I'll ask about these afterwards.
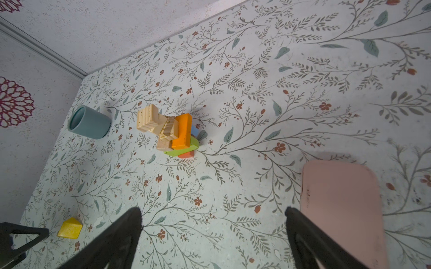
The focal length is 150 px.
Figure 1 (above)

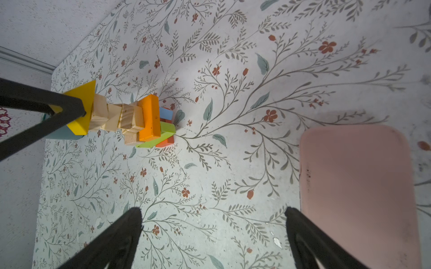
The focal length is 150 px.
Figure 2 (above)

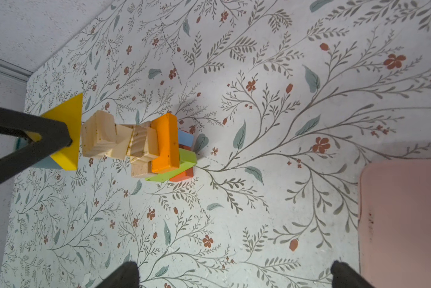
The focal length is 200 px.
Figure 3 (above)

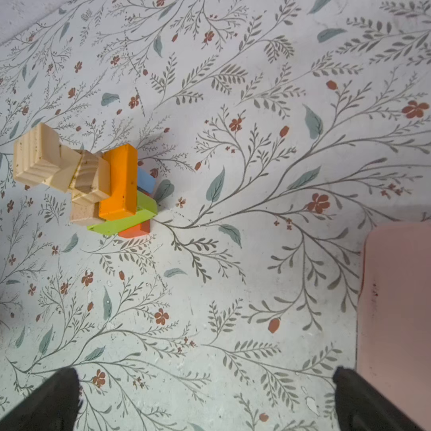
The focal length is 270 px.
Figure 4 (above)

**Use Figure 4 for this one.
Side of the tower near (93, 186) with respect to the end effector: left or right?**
left

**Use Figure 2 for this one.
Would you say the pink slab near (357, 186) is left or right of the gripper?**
right

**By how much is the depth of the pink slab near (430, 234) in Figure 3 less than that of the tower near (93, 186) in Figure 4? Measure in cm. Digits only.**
8.3

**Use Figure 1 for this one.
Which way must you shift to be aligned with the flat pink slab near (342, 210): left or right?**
right

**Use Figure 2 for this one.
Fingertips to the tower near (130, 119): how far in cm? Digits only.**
16.2

